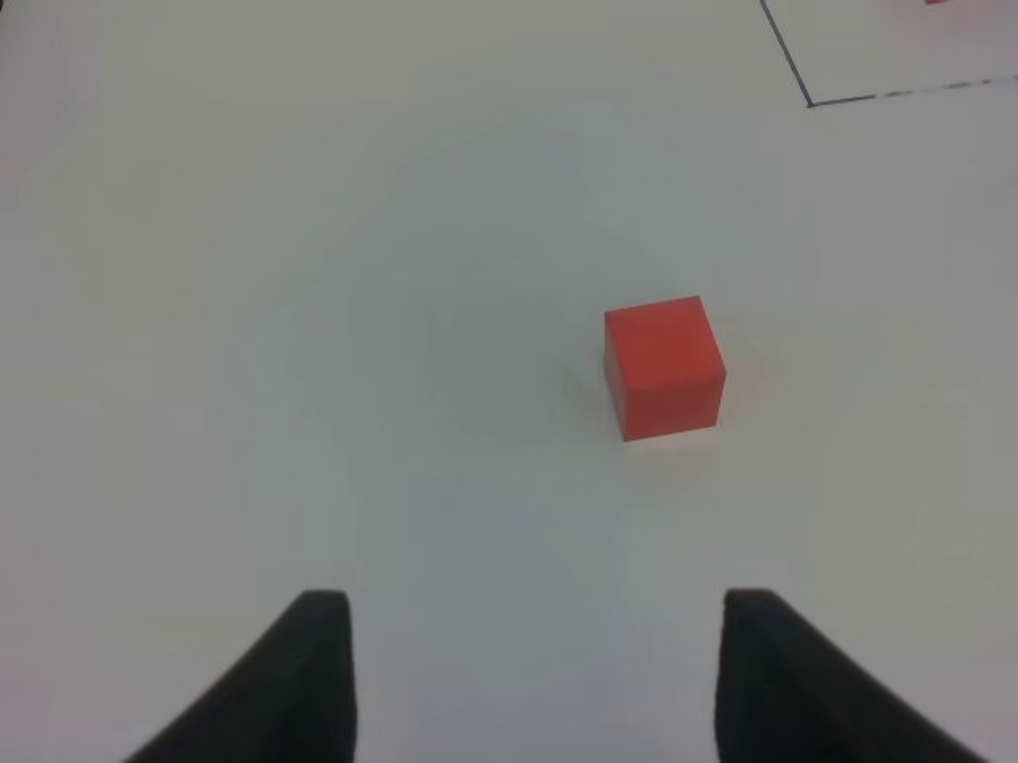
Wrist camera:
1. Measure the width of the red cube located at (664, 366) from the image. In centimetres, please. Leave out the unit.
4.8
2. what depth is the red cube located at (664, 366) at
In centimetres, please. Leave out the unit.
36.3
